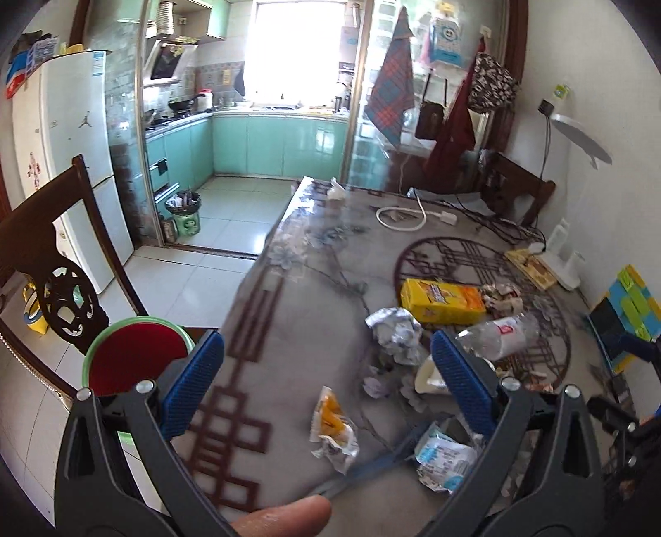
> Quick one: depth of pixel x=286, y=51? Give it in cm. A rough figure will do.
219 centimetres
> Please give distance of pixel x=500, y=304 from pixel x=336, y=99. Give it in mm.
2812 millimetres
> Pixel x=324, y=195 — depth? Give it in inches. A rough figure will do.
27 inches
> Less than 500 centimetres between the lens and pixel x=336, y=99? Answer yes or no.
yes
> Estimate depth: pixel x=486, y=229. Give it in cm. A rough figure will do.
66 centimetres
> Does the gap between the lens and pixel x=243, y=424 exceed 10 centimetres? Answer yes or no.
yes
